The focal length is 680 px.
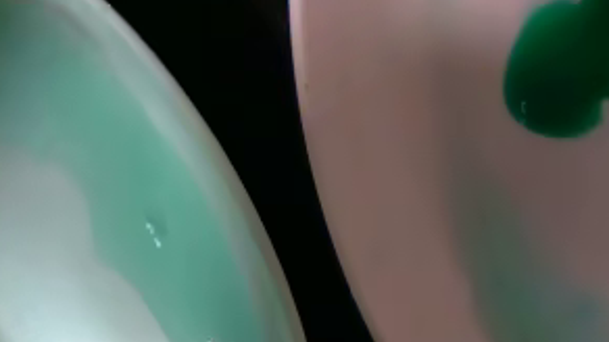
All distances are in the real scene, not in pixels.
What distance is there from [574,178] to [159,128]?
5.8 centimetres

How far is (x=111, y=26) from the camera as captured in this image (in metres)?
0.100

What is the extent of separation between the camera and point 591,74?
8.8 centimetres

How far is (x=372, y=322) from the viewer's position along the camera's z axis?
0.090 meters

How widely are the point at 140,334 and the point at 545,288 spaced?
61 millimetres

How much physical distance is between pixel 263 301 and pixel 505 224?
3.6 centimetres

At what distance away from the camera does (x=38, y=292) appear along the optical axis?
10.9cm

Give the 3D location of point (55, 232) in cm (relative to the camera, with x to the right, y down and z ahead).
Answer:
(-4.0, 1.0, 10.7)

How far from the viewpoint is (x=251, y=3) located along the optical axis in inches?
4.03

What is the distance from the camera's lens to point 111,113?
0.335 ft

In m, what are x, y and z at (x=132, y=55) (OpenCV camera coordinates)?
(-0.025, -0.016, 0.100)

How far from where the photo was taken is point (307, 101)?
0.293 feet

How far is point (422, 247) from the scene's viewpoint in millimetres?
90

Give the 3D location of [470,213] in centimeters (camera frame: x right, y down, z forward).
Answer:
(2.2, 0.6, 9.1)

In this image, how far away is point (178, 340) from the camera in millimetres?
103

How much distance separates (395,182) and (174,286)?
38 mm

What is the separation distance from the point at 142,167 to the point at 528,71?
0.056 m
